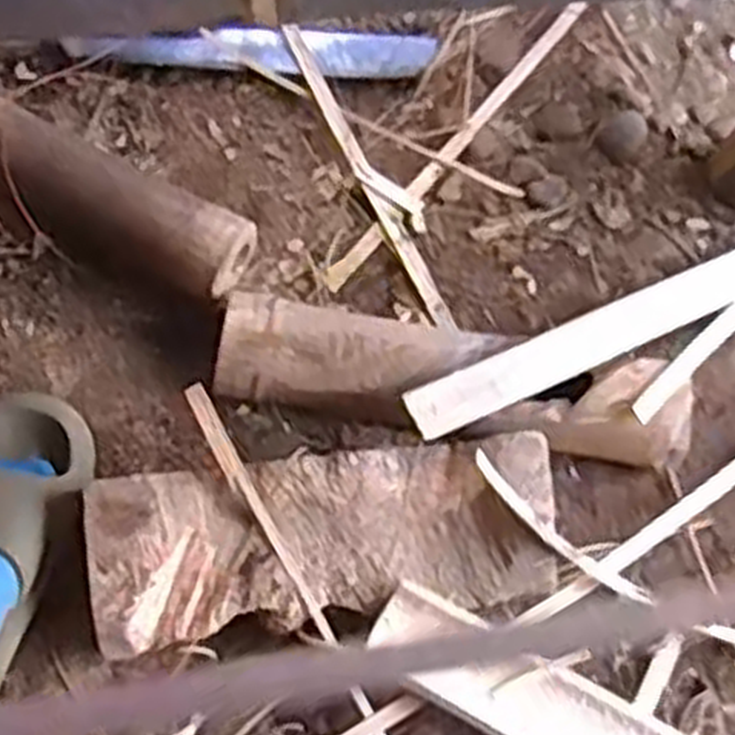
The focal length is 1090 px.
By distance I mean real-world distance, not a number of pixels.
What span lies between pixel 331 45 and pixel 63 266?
270 millimetres

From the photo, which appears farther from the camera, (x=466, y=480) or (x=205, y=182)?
(x=205, y=182)

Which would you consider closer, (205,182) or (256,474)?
(256,474)

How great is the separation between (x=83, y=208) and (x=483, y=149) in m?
0.301

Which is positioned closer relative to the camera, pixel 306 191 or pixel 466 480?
pixel 466 480

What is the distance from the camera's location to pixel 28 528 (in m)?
0.678

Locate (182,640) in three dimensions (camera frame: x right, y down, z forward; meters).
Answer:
(-0.115, 0.167, 0.676)

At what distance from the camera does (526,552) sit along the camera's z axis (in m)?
0.699

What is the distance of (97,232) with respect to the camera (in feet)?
2.469

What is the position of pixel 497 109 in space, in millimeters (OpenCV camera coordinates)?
(98, -196, 829)

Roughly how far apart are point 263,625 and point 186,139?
36.1 centimetres

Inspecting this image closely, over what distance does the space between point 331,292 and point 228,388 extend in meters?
0.114

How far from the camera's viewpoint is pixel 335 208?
0.807m

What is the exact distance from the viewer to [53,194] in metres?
0.748

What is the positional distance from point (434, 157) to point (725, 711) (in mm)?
426

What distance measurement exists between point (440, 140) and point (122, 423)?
0.317m

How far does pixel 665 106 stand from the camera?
33.18 inches

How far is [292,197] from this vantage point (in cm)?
80.7

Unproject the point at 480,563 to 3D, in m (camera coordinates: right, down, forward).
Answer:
(0.069, 0.121, 0.697)

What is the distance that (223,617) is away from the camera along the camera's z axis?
67.9cm

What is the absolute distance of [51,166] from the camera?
73.8 centimetres
